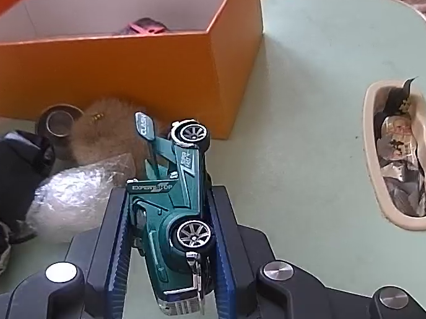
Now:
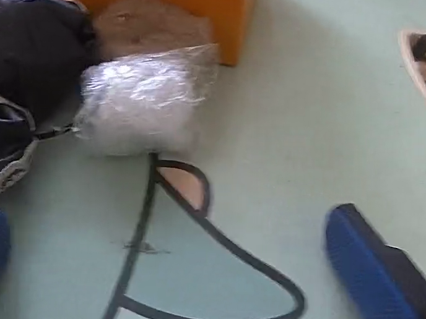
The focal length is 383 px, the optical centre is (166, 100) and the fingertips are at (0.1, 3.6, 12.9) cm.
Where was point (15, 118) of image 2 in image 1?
out of view
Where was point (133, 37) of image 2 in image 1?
[92, 138]
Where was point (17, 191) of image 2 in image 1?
out of view
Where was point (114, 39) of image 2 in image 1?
[80, 140]
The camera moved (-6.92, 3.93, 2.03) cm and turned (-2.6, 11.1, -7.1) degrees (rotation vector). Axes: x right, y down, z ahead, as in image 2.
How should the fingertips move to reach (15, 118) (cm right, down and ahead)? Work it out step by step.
Same point in image 1: out of view, so can't triangulate
Depth ≈ 12.4 cm
Right of the camera ≈ -5.2 cm
Down from the camera ≈ 0.6 cm
Offset = (right, down, depth) - fingertips = (-5.2, 0.6, 12.4) - (0.1, 3.6, 12.9) = (-5.3, -3.0, -0.5) cm
Between the fingers? no
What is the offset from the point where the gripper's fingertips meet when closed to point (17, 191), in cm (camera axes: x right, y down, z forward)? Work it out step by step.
Same point in image 1: out of view, so can't triangulate
Depth ≈ 12.8 cm
Right of the camera ≈ -5.4 cm
Down from the camera ≈ 3.3 cm
Offset = (right, down, depth) - fingertips = (-5.4, 3.3, 12.8) - (0.1, 3.6, 12.9) = (-5.5, -0.3, -0.1) cm
Between the fingers? no
